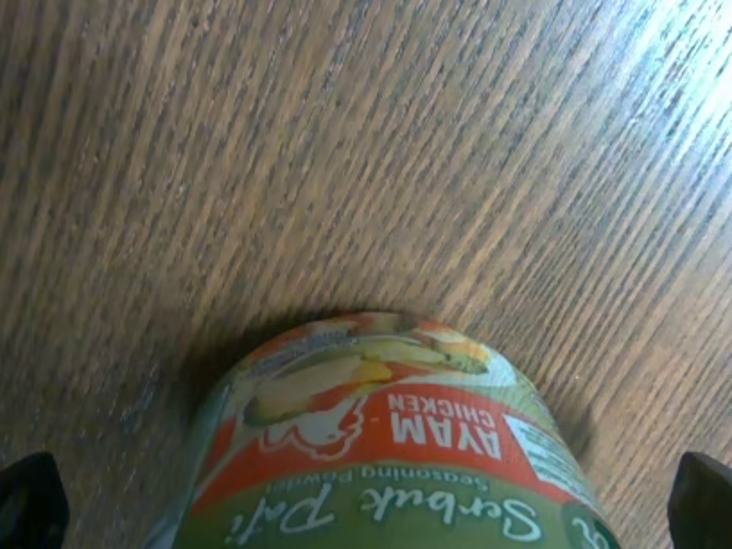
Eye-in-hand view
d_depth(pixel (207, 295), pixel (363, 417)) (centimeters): 3
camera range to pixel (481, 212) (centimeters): 9
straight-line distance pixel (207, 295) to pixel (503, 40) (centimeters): 6
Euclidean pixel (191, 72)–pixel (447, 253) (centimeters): 5
